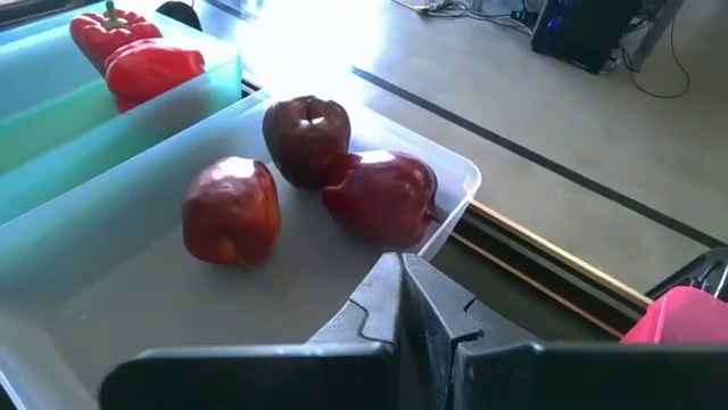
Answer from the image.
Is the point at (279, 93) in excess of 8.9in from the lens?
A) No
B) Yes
B

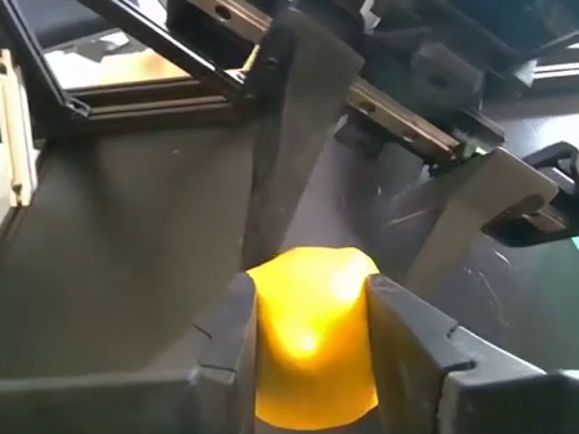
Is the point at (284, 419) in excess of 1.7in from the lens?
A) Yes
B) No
A

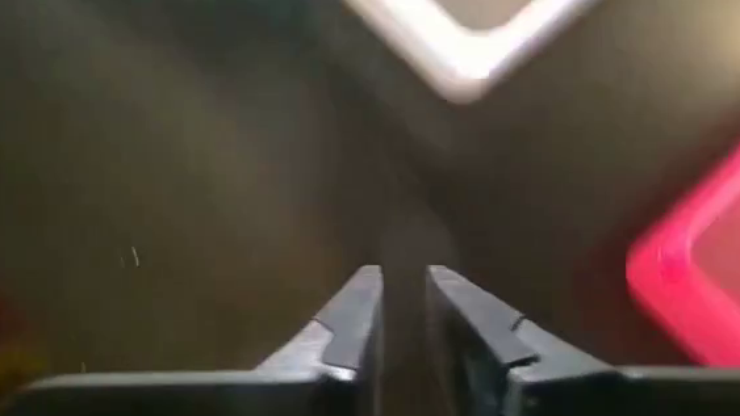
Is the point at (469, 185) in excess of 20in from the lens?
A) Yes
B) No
B

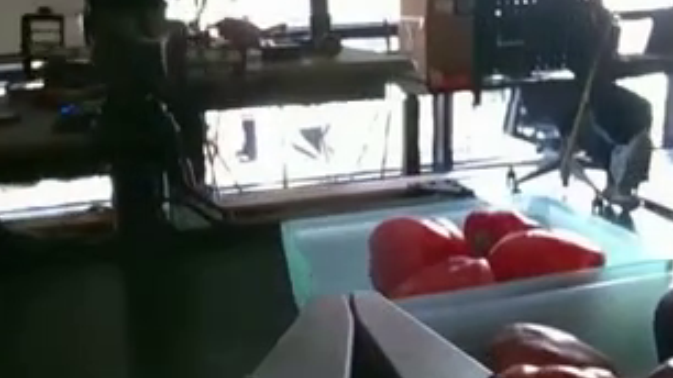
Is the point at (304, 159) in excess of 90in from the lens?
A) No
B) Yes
B

